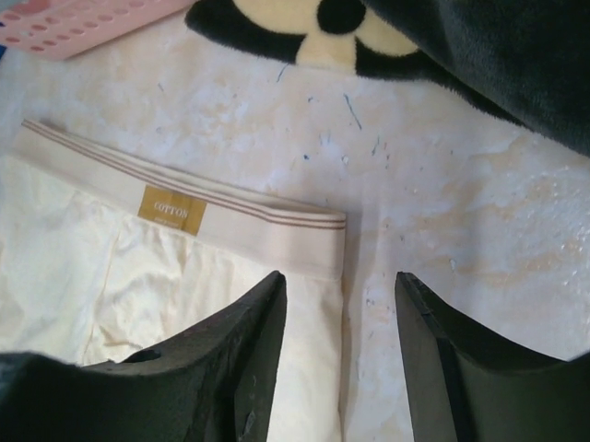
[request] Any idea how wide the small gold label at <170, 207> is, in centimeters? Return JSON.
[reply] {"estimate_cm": 2.5}
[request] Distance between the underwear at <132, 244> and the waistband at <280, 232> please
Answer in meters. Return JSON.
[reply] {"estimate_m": 0.131}
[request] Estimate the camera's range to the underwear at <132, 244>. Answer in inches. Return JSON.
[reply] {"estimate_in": 11.5}
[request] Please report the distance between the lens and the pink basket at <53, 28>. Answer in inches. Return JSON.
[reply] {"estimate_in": 10.5}
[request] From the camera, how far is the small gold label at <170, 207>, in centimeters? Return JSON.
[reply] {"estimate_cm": 27.8}
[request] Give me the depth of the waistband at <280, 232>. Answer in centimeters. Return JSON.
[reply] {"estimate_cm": 23.9}
